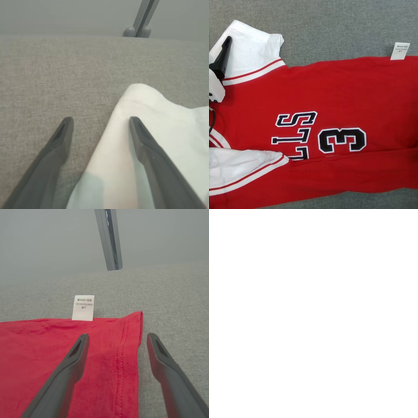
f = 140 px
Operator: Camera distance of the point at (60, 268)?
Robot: Approx. 66 cm
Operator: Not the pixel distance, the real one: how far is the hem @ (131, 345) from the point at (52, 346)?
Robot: Approx. 9 cm
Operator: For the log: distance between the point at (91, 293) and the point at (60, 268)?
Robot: Approx. 47 cm
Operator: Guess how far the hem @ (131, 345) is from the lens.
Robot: Approx. 12 cm
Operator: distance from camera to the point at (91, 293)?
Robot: Approx. 24 cm
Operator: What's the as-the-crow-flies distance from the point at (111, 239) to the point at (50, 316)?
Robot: Approx. 47 cm
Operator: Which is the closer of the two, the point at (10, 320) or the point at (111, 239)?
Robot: The point at (10, 320)
